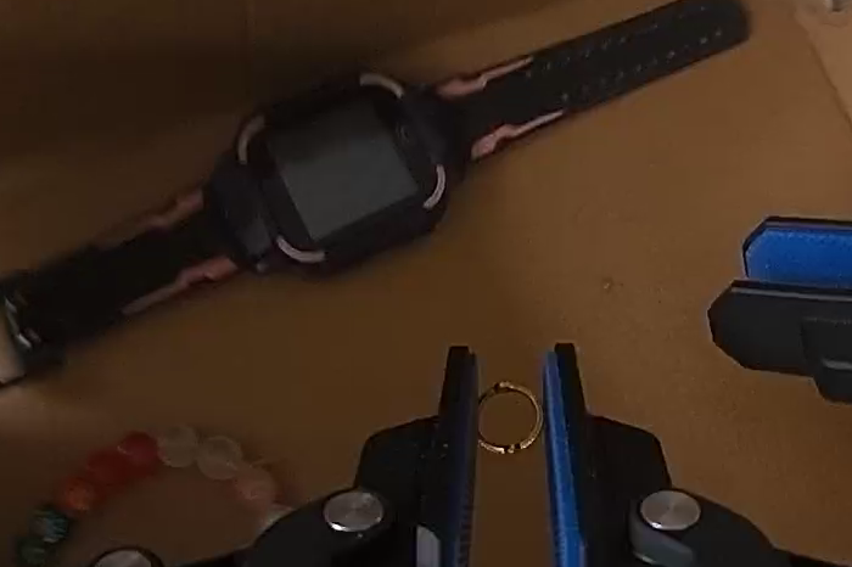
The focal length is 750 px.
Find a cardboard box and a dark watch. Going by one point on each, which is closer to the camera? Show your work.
Cardboard box: at (9, 51), depth ≈ 10.1 cm
Dark watch: at (340, 173), depth ≈ 16.2 cm
Comparison: 10.1 < 16.2
Closer: cardboard box
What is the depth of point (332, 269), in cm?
16.2
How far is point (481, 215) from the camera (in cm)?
18.5
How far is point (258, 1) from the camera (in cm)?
13.0
